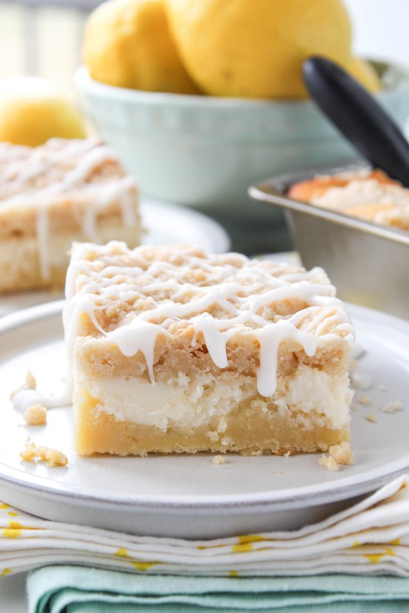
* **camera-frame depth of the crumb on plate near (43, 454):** 28 cm
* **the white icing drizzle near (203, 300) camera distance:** 29 cm
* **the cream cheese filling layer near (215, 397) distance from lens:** 28 cm
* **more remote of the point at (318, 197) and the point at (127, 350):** the point at (318, 197)
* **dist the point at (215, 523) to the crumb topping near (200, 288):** 6 cm
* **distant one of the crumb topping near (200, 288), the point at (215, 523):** the crumb topping near (200, 288)
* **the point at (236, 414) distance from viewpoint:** 29 cm
